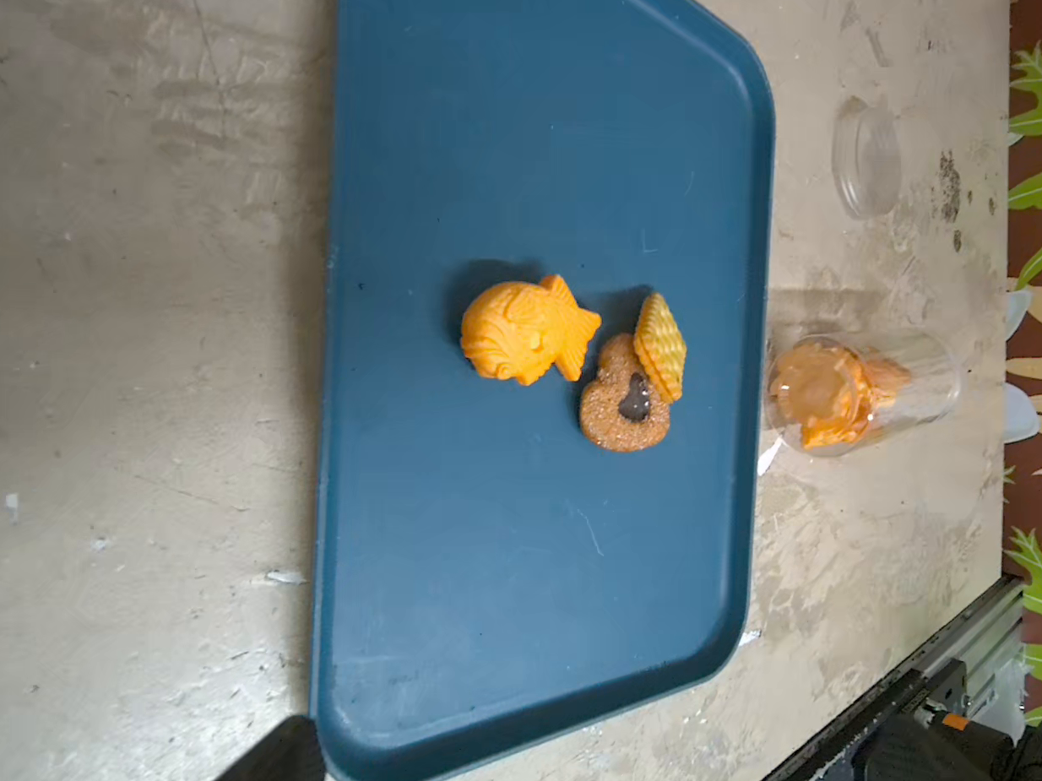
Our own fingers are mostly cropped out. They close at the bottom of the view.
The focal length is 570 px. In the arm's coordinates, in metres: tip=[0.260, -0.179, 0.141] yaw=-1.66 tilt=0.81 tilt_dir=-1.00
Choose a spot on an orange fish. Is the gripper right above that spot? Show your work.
Orange fish: at (528, 327)
Where the gripper would land: (364, 591)
Gap right in the image ≈ 0.051 m
Gap up in the image ≈ 0.086 m
Image right, in the arm's axes = (cos(yaw), sin(yaw)) = (cos(-1.66), sin(-1.66)) = (-0.089, -0.996)
Image up, in the arm's axes = (-sin(yaw), cos(yaw)) = (0.996, -0.089)
Move = gap right · image right + gap up · image up = 0.051 · (-0.089, -0.996) + 0.086 · (0.996, -0.089) = (0.081, -0.058) m
Target = tip + move = (0.260, -0.179) + (0.081, -0.058) = (0.341, -0.237) m
Distance to move = √(0.081² + (-0.058)²) = 0.100 m
Lined up (within 0.02 m)? 0.100 ≥ 0.02, so no
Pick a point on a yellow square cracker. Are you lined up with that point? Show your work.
Yellow square cracker: at (657, 341)
Where the gripper would land: (364, 591)
Gap right in the image ≈ 0.111 m
Gap up in the image ≈ 0.085 m
Image right, in the arm's axes = (cos(yaw), sin(yaw)) = (cos(-1.66), sin(-1.66)) = (-0.089, -0.996)
Image up, in the arm's axes = (-sin(yaw), cos(yaw)) = (0.996, -0.089)
Move = gap right · image right + gap up · image up = 0.111 · (-0.089, -0.996) + 0.085 · (0.996, -0.089) = (0.075, -0.118) m
Target = tip + move = (0.260, -0.179) + (0.075, -0.118) = (0.335, -0.297) m
Distance to move = √(0.075² + (-0.118)²) = 0.140 m
Lined up (within 0.02 m)? 0.140 ≥ 0.02, so no
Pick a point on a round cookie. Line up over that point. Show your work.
Round cookie: at (623, 408)
Where the gripper would land: (364, 591)
Gap right in the image ≈ 0.104 m
Gap up in the image ≈ 0.060 m
Image right, in the arm's axes = (cos(yaw), sin(yaw)) = (cos(-1.66), sin(-1.66)) = (-0.089, -0.996)
Image up, in the arm's axes = (-sin(yaw), cos(yaw)) = (0.996, -0.089)
Move = gap right · image right + gap up · image up = 0.104 · (-0.089, -0.996) + 0.060 · (0.996, -0.089) = (0.051, -0.109) m
Target = tip + move = (0.260, -0.179) + (0.051, -0.109) = (0.311, -0.288) m
Distance to move = √(0.051² + (-0.109)²) = 0.120 m
Lined up already (within 0.02 m)? 0.120 ≥ 0.02, so no
